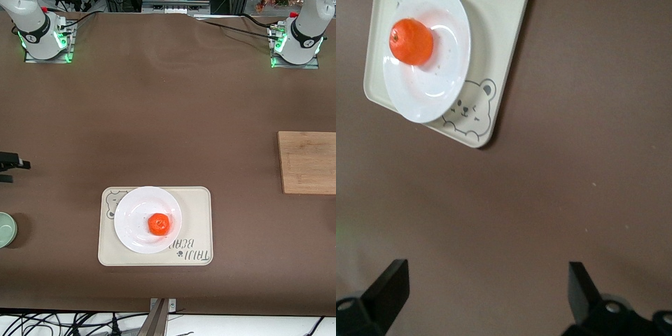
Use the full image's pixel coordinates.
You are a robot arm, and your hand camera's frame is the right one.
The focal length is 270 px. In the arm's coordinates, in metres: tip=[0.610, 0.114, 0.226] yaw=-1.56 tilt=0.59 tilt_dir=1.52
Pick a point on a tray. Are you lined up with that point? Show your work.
Tray: at (496, 77)
Going straight down, the gripper lands at: (595, 201)
Gap right in the picture ≈ -0.152 m
Gap up in the picture ≈ 0.180 m
Picture right, in the arm's axes = (cos(yaw), sin(yaw)) = (cos(-1.56), sin(-1.56)) = (0.011, -1.000)
Picture up, in the arm's axes = (-sin(yaw), cos(yaw)) = (1.000, 0.011)
Move = gap right × picture right + gap up × picture up = -0.152 × (0.011, -1.000) + 0.180 × (1.000, 0.011) = (0.178, 0.154) m
Target = tip + move = (0.610, 0.114) + (0.178, 0.154) = (0.788, 0.268) m
Distance to move = √(0.178² + 0.154²) = 0.235 m
Lined up (within 0.02 m)? 0.235 ≥ 0.02, so no
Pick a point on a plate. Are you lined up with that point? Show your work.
Plate: at (441, 74)
Going straight down, the gripper lands at: (595, 201)
Gap right in the picture ≈ -0.272 m
Gap up in the picture ≈ 0.203 m
Picture right, in the arm's axes = (cos(yaw), sin(yaw)) = (cos(-1.56), sin(-1.56)) = (0.011, -1.000)
Picture up, in the arm's axes = (-sin(yaw), cos(yaw)) = (1.000, 0.011)
Move = gap right × picture right + gap up × picture up = -0.272 × (0.011, -1.000) + 0.203 × (1.000, 0.011) = (0.200, 0.274) m
Target = tip + move = (0.610, 0.114) + (0.200, 0.274) = (0.810, 0.388) m
Distance to move = √(0.200² + 0.274²) = 0.339 m
Lined up (within 0.02 m)? 0.339 ≥ 0.02, so no
